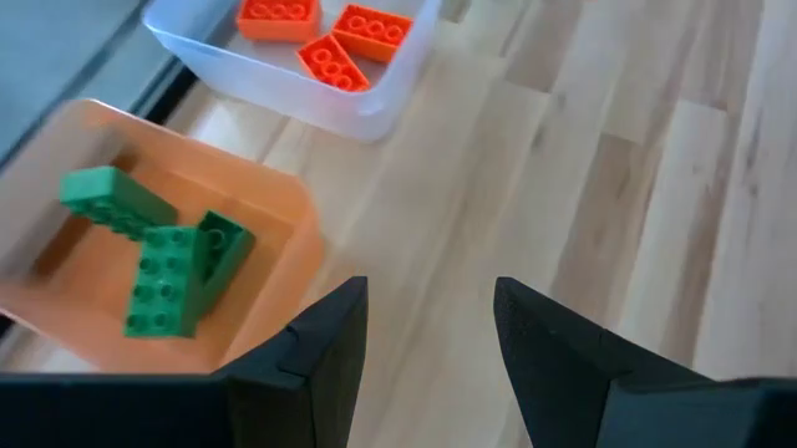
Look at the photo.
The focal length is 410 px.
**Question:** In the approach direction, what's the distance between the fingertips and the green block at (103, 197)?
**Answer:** Close to 122 millimeters.

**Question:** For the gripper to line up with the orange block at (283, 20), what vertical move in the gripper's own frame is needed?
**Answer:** Offset is 102 millimeters up.

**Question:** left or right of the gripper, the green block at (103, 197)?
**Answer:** left

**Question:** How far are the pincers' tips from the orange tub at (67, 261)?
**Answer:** About 299 millimeters from the orange tub.

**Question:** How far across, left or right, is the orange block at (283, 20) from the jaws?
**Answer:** 106 millimeters to the left or so.

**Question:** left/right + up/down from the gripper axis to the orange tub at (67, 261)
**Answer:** It's 246 millimeters to the left and 63 millimeters down in the gripper's frame.

